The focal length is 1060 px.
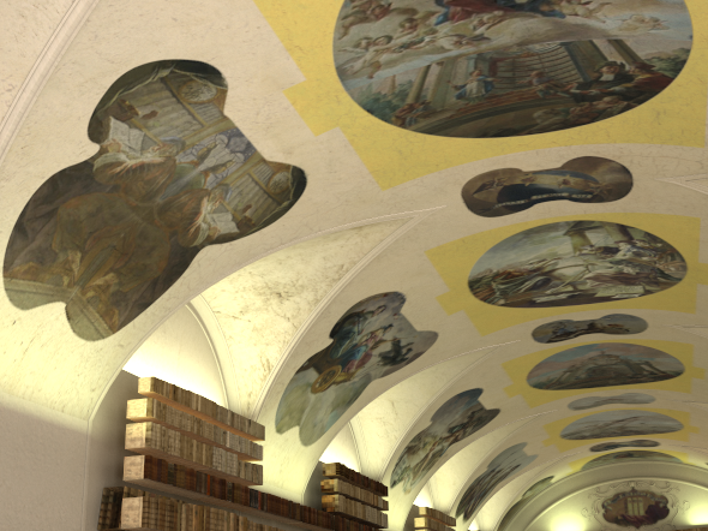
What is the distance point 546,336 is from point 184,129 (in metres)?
13.1

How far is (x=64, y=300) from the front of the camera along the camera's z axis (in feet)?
39.0

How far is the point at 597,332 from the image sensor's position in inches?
887

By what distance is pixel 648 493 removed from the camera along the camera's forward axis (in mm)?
39466

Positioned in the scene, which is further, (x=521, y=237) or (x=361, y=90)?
(x=521, y=237)

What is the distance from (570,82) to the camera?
476 inches

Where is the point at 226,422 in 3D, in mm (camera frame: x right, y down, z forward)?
(-1828, 2248, 15592)

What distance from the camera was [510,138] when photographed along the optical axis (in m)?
13.5

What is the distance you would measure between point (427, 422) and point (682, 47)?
1507cm

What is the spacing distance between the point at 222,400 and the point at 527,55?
8.27 m

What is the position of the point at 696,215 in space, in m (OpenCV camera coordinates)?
(5.08, -0.73, 15.47)

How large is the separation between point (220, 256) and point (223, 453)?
10.7ft

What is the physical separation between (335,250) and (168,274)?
10.9 feet

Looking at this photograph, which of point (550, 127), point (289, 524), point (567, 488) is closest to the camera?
point (550, 127)

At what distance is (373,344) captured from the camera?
19.1 m

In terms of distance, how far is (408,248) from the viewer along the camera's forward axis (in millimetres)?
16273

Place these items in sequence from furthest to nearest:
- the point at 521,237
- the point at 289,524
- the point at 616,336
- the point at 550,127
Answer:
the point at 616,336, the point at 289,524, the point at 521,237, the point at 550,127

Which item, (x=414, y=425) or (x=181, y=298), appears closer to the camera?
(x=181, y=298)

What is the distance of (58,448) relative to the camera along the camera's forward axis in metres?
12.3

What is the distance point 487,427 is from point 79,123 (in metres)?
19.8

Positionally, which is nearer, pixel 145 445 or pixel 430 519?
pixel 145 445

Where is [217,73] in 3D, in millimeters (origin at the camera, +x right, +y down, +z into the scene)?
(-1366, -1927, 10752)

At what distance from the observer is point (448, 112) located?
12.7 meters
